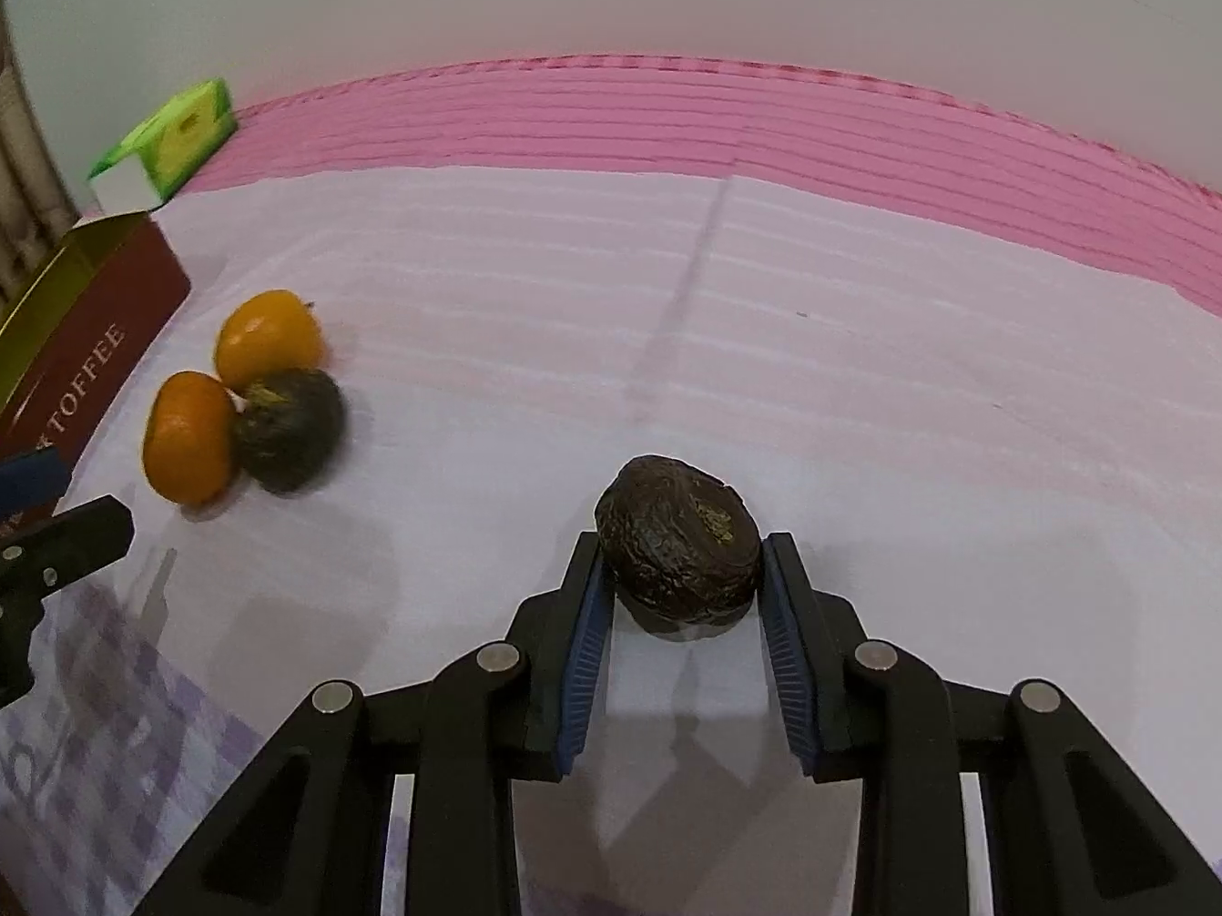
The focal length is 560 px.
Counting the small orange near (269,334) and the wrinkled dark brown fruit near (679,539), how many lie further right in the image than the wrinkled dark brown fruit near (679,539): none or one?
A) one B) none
B) none
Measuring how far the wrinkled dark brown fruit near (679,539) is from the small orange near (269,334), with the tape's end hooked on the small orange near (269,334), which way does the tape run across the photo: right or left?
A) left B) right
B) right
